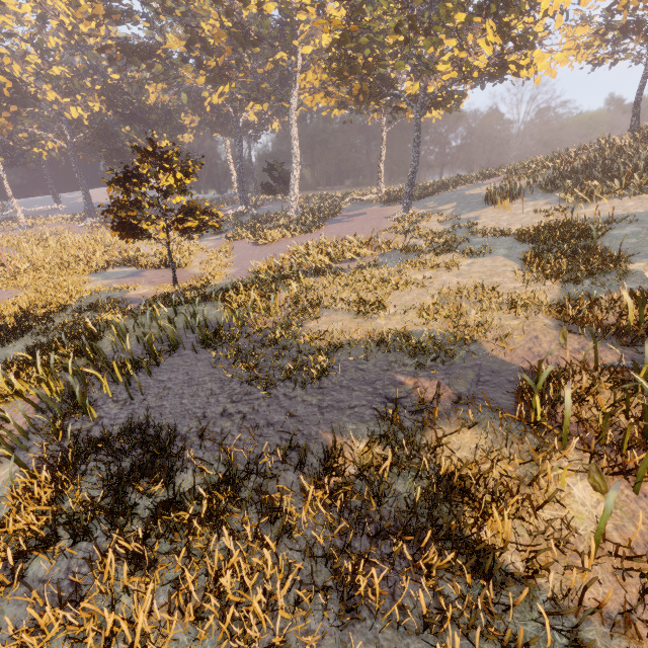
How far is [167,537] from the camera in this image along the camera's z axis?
4.45 metres

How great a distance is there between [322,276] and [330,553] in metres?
12.3

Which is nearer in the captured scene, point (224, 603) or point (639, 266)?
point (224, 603)

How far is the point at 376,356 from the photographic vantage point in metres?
7.87

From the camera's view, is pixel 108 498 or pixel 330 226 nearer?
pixel 108 498

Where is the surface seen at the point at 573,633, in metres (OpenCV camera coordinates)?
(2.26, 2.80, 2.93)

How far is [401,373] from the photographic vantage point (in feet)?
23.2

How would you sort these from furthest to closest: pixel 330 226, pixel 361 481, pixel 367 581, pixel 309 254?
pixel 330 226, pixel 309 254, pixel 361 481, pixel 367 581

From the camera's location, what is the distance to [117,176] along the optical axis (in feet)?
54.3

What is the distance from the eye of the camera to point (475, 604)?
325cm

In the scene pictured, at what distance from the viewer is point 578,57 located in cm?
2520

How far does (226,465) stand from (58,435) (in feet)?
14.0

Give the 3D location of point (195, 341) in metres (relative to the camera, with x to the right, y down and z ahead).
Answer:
(-4.23, 0.59, 10.70)

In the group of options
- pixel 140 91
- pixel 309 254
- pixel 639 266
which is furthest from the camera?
pixel 140 91

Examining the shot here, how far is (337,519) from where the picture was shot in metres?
4.33

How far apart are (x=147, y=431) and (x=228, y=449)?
253 centimetres

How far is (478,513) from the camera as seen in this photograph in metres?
3.76

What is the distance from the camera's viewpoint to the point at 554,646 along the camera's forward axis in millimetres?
2885

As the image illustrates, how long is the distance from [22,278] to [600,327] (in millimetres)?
29580

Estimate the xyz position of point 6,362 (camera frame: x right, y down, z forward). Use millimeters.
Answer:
(-11963, 1469, 12211)

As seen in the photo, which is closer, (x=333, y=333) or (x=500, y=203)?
(x=333, y=333)

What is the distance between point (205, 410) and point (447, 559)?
17.8 ft

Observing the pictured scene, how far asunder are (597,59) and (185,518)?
37589 millimetres
